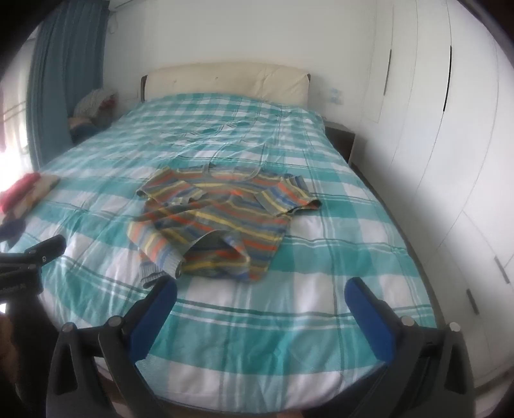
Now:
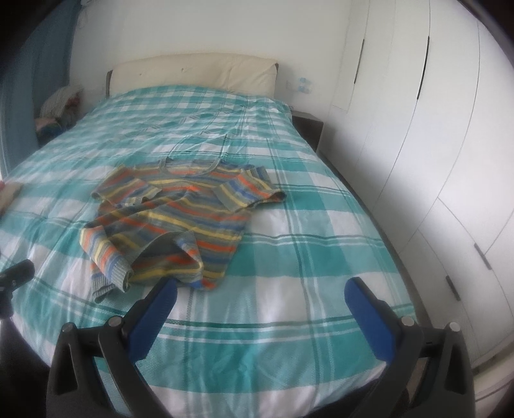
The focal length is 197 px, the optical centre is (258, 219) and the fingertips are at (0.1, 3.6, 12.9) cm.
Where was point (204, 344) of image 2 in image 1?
[245, 329]
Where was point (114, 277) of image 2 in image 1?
[166, 265]
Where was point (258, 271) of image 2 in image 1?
[296, 268]
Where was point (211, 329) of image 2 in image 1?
[253, 316]
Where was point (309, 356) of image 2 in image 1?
[335, 344]
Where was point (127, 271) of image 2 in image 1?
[181, 260]
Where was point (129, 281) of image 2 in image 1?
[182, 269]
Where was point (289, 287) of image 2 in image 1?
[323, 283]
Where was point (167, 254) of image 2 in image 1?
[215, 249]
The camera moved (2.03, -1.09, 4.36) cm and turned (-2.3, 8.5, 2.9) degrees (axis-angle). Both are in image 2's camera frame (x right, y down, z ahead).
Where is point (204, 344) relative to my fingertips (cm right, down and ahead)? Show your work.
Match in image 1: (245, 329)
Lens distortion: too large to triangulate
Depth ≈ 20.4 cm
Right of the camera ≈ -6.7 cm
Down from the camera ≈ 15.6 cm
From the fingertips = (right, down, depth) - fingertips = (-6.7, 15.6, 20.4) - (0.1, 3.6, 12.9) = (-6.8, 12.0, 7.5) cm
Would the fingertips close on that exact spot? no
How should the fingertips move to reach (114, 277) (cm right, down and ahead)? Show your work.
Match in image 1: (166, 265)
Lens distortion: too large to triangulate
Depth ≈ 20.2 cm
Right of the camera ≈ -19.2 cm
Down from the camera ≈ 7.6 cm
From the fingertips = (right, down, depth) - fingertips = (-19.2, 7.6, 20.2) - (0.1, 3.6, 12.9) = (-19.3, 4.0, 7.3) cm
Would the fingertips close on that exact spot? no
